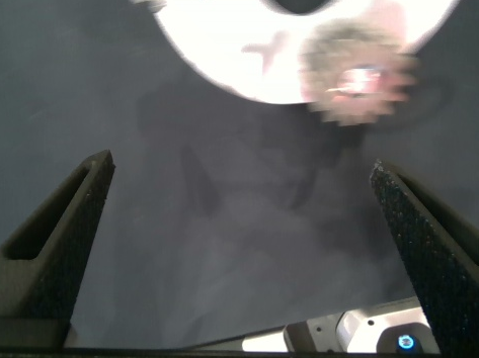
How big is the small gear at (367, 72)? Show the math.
True size ≈ 4.6 cm
Edges: (303, 72), (407, 72)
Size in the image = 407 - 303 = 104 px
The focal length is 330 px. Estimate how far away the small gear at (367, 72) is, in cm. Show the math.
Distance = focal length · true size / size in the image = 330 · 4.6 / 104 = 14.6 cm
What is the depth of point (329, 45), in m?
0.151
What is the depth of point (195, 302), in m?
0.295
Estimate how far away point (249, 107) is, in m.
0.189
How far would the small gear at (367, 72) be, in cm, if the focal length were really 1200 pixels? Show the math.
Distance = focal length · true size / size in the image = 1200 · 4.6 / 104 = 53.1 cm
